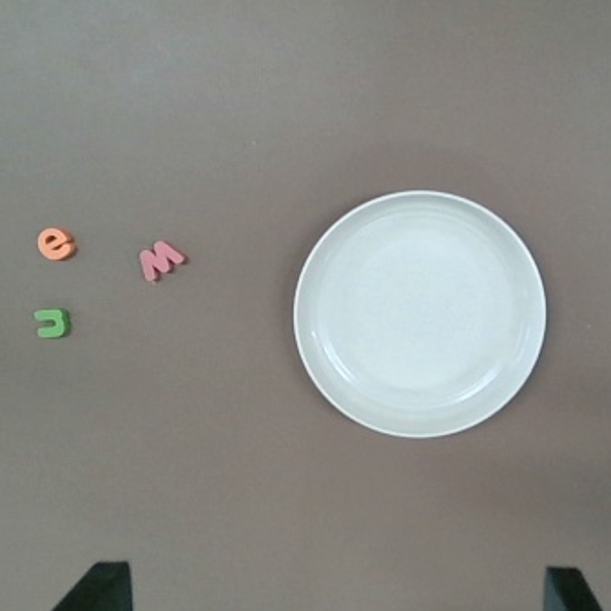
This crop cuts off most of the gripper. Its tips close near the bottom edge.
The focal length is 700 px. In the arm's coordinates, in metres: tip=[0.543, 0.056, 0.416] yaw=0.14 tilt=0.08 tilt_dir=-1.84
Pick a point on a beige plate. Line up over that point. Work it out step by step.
Beige plate: pixel (421, 314)
Where the gripper would land: (387, 306)
Gap right in the image ~ 0.027 m
Gap up in the image ~ -0.007 m
Image right, in the arm's axes = (cos(yaw), sin(yaw)) = (cos(0.14), sin(0.14)) = (0.990, 0.140)
Image up, in the arm's axes = (-sin(yaw), cos(yaw)) = (-0.140, 0.990)
Move = gap right * image right + gap up * image up = 0.027 * (0.990, 0.140) + (-0.007) * (-0.140, 0.990) = (0.028, -0.003) m
Goal = tip + move = (0.543, 0.056) + (0.028, -0.003) = (0.571, 0.053) m
Length of the move = sqrt(0.028**2 + (-0.003)**2) = 0.028 m
Lined up before the move (within 0.02 m)? 0.028 >= 0.02, so no
